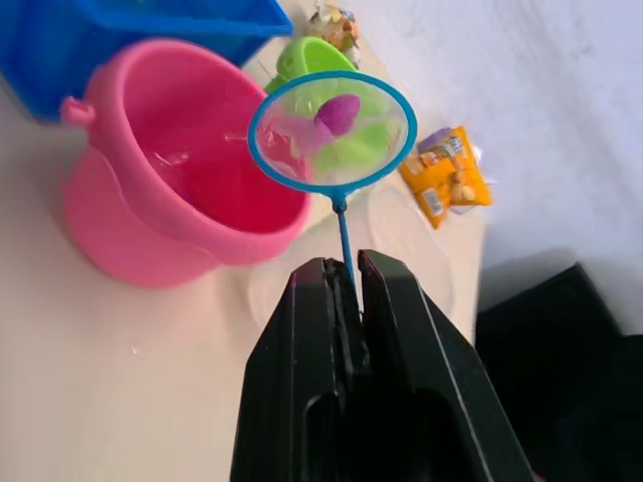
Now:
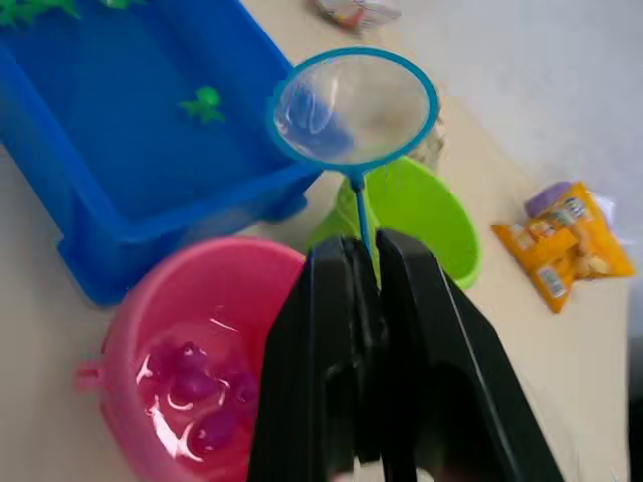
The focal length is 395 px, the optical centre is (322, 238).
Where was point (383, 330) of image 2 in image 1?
on the gripper
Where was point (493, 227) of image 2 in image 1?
hidden
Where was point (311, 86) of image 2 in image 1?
out of view
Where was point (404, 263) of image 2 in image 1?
on the gripper
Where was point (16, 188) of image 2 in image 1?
out of view
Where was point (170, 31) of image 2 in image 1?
out of view
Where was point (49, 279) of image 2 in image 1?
out of view
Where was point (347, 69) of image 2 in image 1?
out of view
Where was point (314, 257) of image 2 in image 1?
on the gripper
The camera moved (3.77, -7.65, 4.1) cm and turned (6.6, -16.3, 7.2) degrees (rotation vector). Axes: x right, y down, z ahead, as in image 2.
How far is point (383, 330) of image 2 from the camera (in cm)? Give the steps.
Match in image 1: it moves with the camera, so can't triangulate
Depth by eye ≈ 6.6 cm
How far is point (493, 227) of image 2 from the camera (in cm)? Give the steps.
Match in image 1: hidden, so can't triangulate
Depth by eye ≈ 53.1 cm
